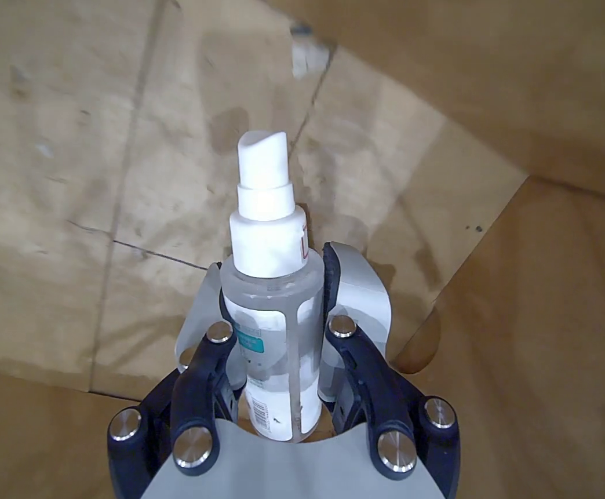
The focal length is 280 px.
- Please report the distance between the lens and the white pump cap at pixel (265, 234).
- 0.090 m
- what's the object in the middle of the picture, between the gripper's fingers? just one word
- bottle
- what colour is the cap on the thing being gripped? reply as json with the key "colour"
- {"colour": "white"}
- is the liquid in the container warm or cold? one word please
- unknown
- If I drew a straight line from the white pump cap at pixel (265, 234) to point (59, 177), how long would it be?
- 0.102 m
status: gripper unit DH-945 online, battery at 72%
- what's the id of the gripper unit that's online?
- the gripper unit's id is DH-945.
